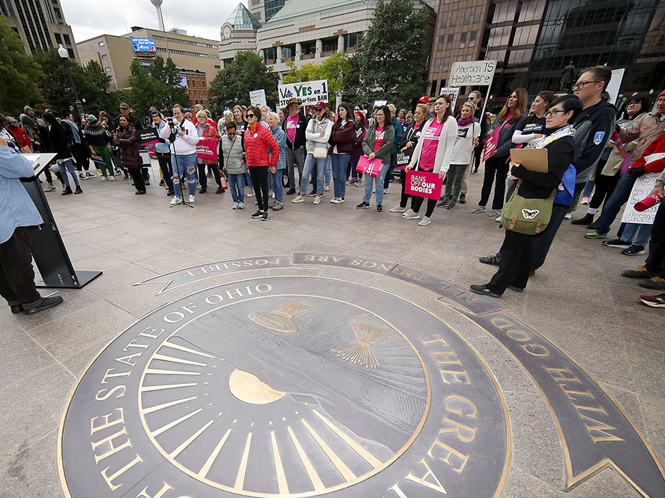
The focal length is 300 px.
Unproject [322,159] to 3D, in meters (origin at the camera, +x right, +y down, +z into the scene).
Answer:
(-0.26, -2.13, 7.18)

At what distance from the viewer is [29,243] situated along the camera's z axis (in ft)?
10.2

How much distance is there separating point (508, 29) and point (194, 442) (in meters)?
54.7

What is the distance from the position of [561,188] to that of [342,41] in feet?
174

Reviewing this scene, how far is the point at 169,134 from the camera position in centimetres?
679

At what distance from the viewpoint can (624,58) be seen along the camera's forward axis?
110 feet

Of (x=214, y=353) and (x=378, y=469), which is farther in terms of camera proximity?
(x=214, y=353)

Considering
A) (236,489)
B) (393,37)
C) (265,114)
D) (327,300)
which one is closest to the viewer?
(236,489)

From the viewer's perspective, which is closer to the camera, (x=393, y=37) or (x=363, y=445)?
(x=363, y=445)

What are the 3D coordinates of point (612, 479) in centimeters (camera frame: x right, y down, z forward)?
(153, 127, 169)

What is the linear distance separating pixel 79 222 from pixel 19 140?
5.29m

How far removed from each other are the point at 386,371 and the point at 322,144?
18.6 feet

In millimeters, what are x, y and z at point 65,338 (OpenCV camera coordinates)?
(-2472, 826, 2762)

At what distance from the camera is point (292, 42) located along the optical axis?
51.0 metres

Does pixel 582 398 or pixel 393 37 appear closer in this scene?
pixel 582 398

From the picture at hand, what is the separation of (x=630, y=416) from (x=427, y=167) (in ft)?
14.4

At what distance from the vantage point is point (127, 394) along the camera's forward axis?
2.14 m

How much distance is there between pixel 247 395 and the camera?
2111mm

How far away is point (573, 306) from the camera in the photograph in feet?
11.0

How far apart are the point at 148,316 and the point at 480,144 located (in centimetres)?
928

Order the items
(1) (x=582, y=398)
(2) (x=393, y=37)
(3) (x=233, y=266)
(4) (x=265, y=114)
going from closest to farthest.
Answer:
(1) (x=582, y=398) < (3) (x=233, y=266) < (4) (x=265, y=114) < (2) (x=393, y=37)

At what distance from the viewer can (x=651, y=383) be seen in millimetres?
2348

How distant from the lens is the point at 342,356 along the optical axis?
2514mm
